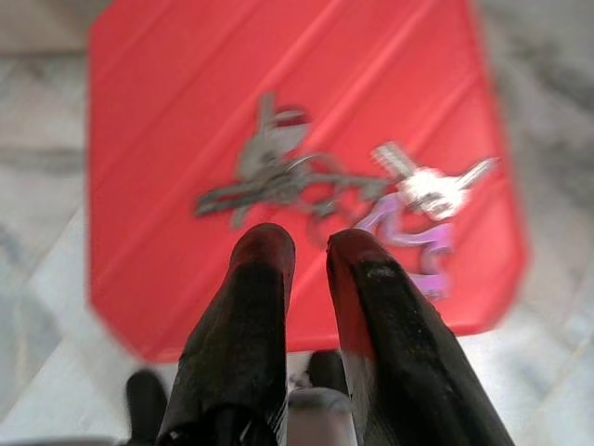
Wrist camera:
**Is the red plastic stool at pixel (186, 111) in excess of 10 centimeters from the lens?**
yes

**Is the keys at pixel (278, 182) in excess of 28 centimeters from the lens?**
no

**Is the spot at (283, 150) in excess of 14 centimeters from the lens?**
yes

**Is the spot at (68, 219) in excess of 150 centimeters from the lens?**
no

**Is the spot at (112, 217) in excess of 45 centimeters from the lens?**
no

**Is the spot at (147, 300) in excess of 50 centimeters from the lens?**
no

